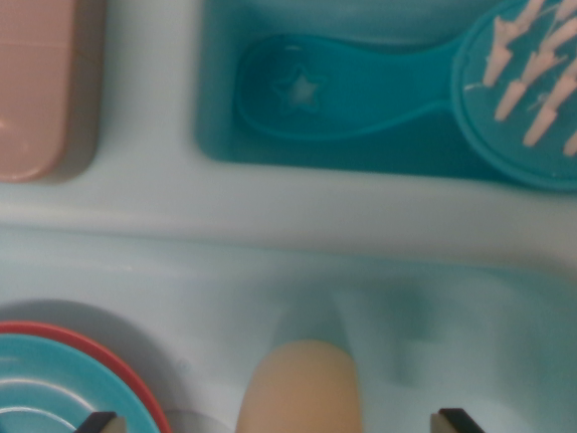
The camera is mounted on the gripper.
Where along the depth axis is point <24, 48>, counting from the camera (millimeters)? I'd say 110 mm.
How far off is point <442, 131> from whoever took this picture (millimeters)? It's 127 mm away.
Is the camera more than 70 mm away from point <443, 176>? yes
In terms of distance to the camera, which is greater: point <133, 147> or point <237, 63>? Point <237, 63>, it's more distant.
